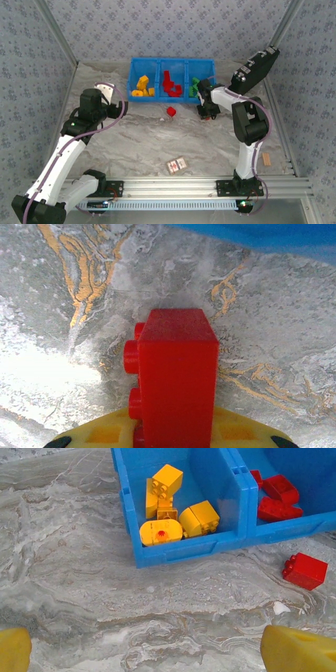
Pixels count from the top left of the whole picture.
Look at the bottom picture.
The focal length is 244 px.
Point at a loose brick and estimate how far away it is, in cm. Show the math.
Pixel: (305, 570)
Edge pixels: (299, 586), (310, 556)
Apparent size = √((310 - 299)² + (586 - 556)²) = 32 px
Real size ≈ 4.4 cm
Distance = focal length × real size / apparent size = 244 × 4.4 / 32 = 33.6 cm
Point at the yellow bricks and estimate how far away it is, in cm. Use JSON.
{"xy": [192, 521], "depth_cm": 34.0}
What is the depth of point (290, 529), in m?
0.335
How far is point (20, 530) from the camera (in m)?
0.420
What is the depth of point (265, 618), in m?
0.324
